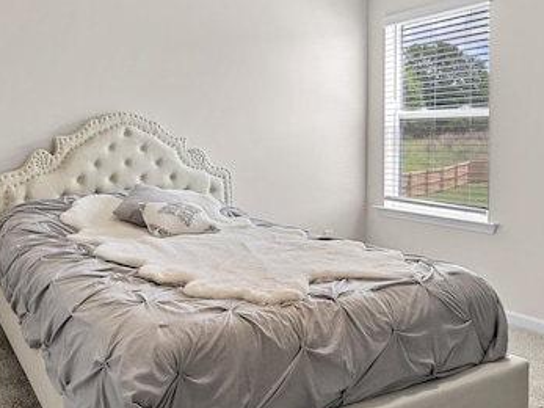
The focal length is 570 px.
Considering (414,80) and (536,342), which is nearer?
(536,342)

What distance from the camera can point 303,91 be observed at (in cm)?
428

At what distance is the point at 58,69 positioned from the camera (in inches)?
129

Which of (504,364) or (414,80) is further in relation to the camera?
(414,80)

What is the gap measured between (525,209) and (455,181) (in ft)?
1.87

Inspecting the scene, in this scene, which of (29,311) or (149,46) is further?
(149,46)

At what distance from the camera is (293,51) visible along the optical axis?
165 inches

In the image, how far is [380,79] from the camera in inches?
176

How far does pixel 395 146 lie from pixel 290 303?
116 inches

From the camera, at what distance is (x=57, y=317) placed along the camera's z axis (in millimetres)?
1788

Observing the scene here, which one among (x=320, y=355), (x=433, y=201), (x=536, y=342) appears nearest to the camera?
(x=320, y=355)

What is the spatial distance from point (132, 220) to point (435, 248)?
7.22ft

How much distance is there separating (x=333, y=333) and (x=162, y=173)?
218 cm

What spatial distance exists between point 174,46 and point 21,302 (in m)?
2.06

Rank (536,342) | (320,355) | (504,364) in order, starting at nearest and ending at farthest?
(320,355) → (504,364) → (536,342)

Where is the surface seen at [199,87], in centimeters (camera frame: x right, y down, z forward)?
(-49, -80, 381)

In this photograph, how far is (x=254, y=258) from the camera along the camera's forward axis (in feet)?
7.53

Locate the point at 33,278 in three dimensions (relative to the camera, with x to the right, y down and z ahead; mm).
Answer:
(-889, 274, 2121)

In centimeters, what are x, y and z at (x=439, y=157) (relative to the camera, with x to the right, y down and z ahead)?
(117, -34, 410)

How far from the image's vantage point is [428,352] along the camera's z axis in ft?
6.22

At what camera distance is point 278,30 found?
4096mm

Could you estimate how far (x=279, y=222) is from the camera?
14.0 feet

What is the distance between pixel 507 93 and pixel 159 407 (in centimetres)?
298
